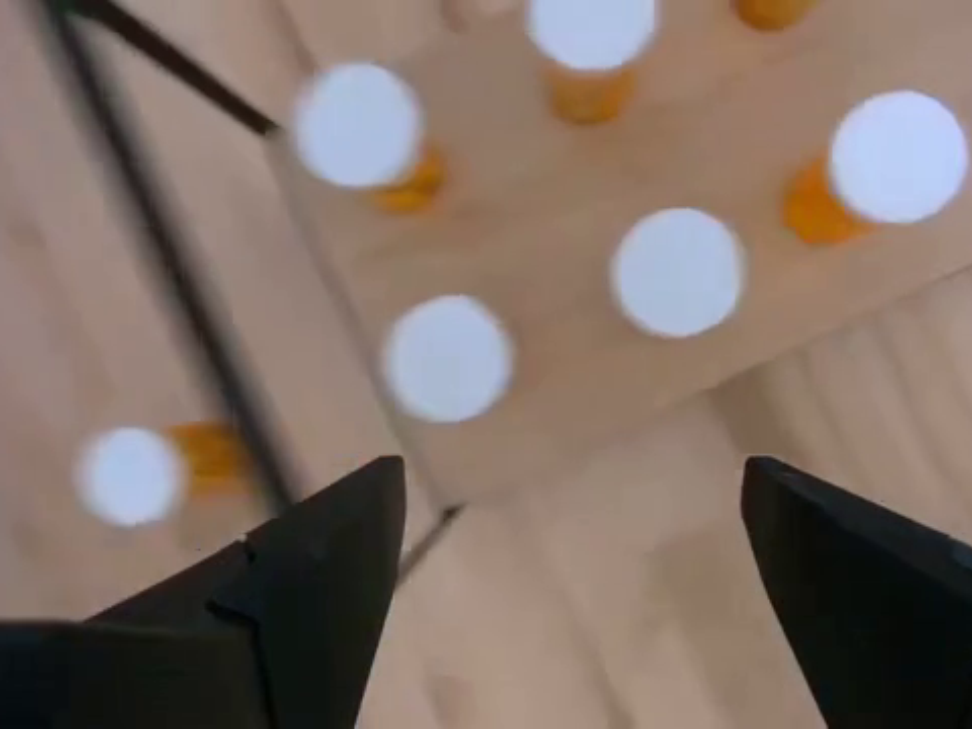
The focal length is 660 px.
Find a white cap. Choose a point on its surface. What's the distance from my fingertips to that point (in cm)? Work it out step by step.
Where the fingertips would meet: at (584, 480), depth ≈ 10.9 cm
White cap: at (900, 152), depth ≈ 22.3 cm
Forward = object depth − fingertip depth = 22.3 − 10.9 = 11.4 cm
Right of the fingertips ≈ 11.9 cm
Down from the fingertips ≈ -9.2 cm
Distance = √(forward² + right² + down²) = √(11.4² + 11.9² + (-9.2)²) = 18.9 cm
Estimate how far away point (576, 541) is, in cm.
34.8
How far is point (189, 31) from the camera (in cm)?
36.0
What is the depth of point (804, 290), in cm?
29.2
